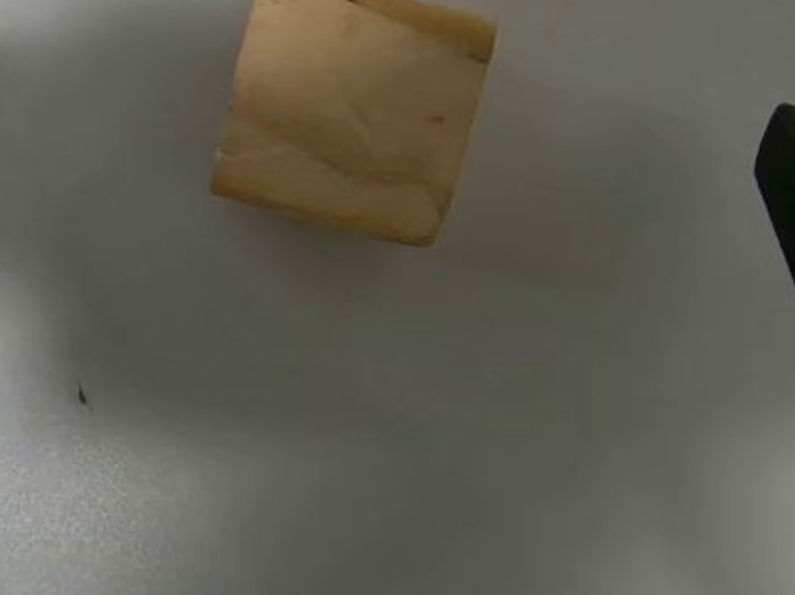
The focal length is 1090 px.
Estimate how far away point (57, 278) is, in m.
0.144
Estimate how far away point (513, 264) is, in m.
0.141
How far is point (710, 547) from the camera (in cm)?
14.3
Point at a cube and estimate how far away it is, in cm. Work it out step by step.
Position in the image: (353, 105)
Edge pixels: (233, 76), (470, 140)
Span in pixels = √((470 - 233)² + (140 - 76)²) = 245 px
True span ≈ 2.6 cm
Distance = focal length × true span / span in pixels = 1090 × 2.6 / 245 = 11.6 cm
